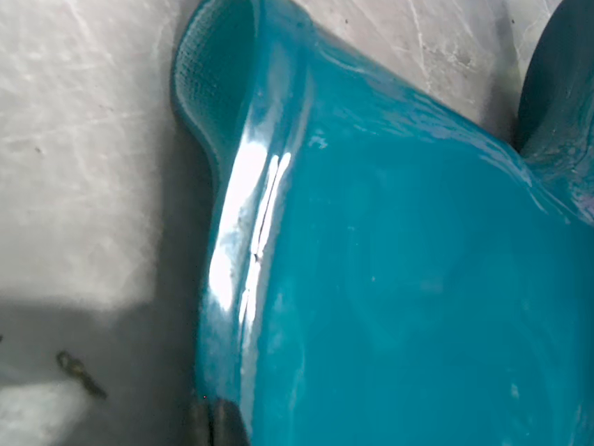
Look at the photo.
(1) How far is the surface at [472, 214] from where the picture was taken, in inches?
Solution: 6 in
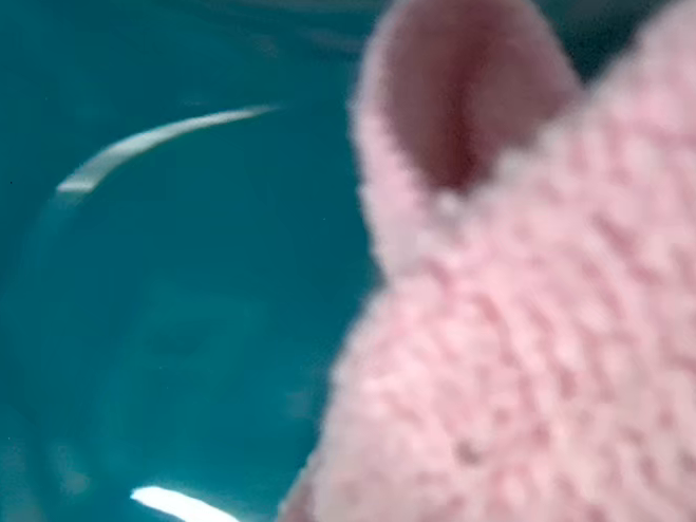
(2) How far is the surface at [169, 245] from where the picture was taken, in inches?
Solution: 5 in
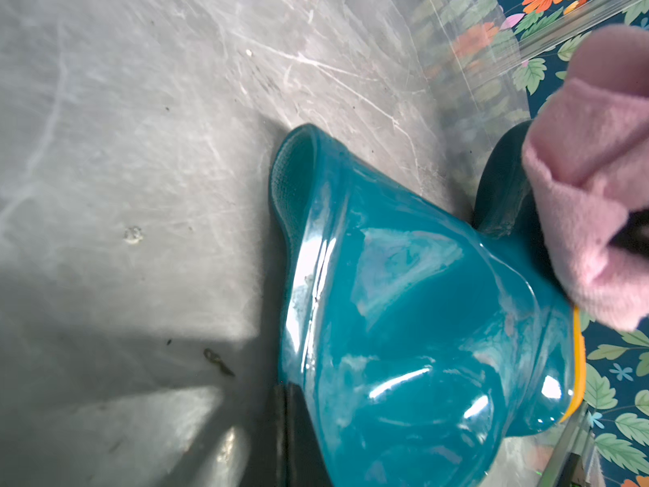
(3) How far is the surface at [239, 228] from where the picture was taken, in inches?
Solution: 4 in
